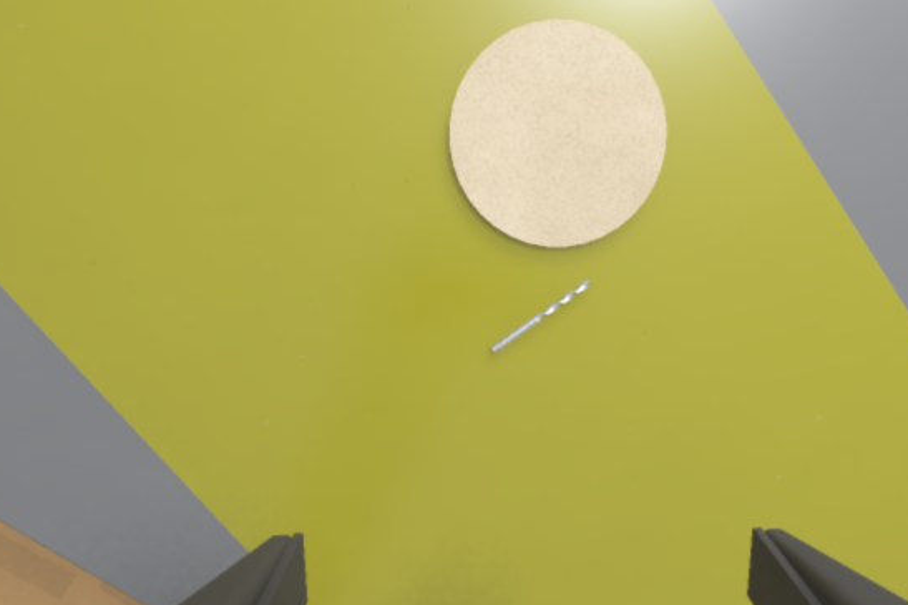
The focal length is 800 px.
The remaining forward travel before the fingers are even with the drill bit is 21.8 cm.
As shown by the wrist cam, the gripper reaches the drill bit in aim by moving up.
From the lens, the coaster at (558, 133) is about 37.1 cm away.
